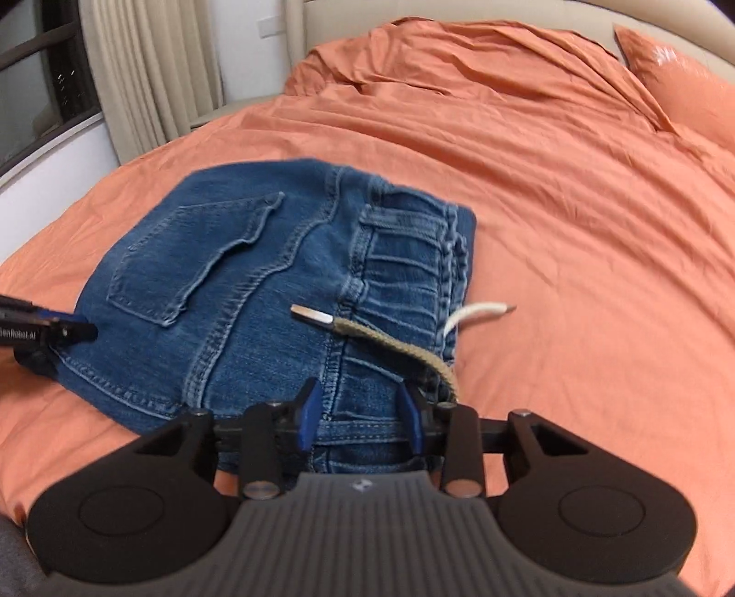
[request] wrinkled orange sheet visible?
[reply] Yes.
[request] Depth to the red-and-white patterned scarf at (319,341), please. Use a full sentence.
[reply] I don't see any red-and-white patterned scarf in this image.
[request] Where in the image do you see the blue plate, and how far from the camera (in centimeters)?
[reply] I can't spot any blue plate.
